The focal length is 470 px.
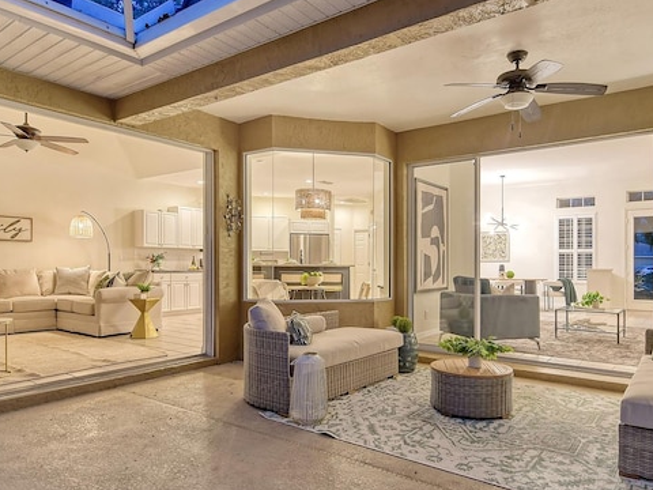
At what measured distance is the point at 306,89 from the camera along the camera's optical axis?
15.5ft

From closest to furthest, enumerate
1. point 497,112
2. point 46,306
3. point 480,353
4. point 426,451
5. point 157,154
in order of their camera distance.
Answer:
point 426,451
point 480,353
point 497,112
point 46,306
point 157,154

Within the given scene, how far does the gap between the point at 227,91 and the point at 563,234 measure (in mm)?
9221

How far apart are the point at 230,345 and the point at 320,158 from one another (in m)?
2.60

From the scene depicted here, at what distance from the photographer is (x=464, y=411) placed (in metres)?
3.55

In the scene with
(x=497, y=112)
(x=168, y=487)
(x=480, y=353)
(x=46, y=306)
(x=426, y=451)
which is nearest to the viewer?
(x=168, y=487)

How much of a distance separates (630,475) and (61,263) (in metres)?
9.49

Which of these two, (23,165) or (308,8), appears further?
(23,165)

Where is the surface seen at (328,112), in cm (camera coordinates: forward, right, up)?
(548, 3, 154)

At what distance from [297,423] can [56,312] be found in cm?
631

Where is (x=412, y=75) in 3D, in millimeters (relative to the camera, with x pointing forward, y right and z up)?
(4321, 797, 1553)

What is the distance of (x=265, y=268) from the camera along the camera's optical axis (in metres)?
6.33

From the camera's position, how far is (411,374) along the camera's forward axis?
5019 mm

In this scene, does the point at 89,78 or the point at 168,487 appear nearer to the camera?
the point at 168,487

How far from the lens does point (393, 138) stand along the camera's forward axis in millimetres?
6299

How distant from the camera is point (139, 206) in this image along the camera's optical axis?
10.4 metres

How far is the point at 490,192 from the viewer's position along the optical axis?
440 inches

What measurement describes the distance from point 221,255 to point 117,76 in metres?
2.24

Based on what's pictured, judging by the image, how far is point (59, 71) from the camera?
13.2 feet

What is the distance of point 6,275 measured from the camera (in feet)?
26.5

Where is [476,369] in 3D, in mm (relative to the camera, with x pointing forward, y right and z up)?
(3713, 1223, -1014)

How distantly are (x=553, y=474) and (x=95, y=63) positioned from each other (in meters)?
4.37

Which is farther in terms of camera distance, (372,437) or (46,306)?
(46,306)
